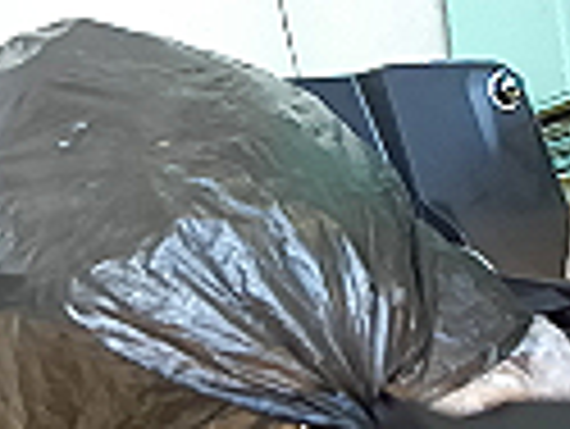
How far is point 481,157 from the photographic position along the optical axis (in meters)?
0.572

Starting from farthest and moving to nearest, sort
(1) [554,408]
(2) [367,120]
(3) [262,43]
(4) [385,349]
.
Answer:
(3) [262,43]
(2) [367,120]
(4) [385,349]
(1) [554,408]

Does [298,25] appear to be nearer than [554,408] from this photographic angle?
No

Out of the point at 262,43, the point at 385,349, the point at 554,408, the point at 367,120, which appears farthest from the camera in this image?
the point at 262,43

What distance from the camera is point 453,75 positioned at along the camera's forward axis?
0.580 m

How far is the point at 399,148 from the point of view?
0.541 meters

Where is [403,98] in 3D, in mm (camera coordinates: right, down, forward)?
(156, -154, 551)

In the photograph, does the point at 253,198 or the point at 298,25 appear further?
the point at 298,25

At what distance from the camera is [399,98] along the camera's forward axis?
0.549 meters

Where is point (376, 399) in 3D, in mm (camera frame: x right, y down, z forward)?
(28, 57, 128)

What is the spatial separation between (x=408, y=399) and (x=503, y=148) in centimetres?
54.7

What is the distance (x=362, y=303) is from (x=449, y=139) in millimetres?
492

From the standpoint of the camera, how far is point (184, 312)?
121 millimetres

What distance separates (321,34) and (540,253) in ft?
1.835

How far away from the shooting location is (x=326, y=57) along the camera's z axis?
825 millimetres

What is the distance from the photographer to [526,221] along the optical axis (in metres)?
0.577

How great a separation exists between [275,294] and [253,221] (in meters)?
0.030

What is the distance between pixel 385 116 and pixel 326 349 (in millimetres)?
472

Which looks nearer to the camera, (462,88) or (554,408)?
(554,408)

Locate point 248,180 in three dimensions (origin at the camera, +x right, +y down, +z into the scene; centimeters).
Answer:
(-1.4, -1.4, 16.3)

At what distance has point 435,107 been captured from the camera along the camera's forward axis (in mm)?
564

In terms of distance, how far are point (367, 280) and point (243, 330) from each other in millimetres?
50

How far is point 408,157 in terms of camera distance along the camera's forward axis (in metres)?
0.539
